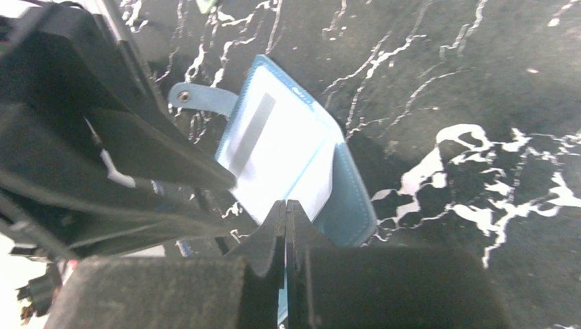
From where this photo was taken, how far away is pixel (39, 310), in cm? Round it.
81
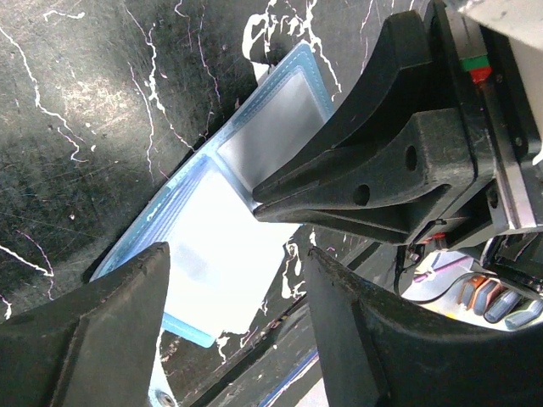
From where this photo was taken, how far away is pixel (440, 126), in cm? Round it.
11
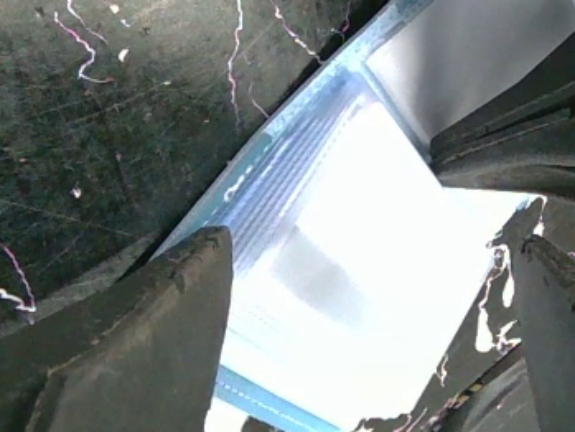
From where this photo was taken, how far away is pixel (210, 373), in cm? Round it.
14
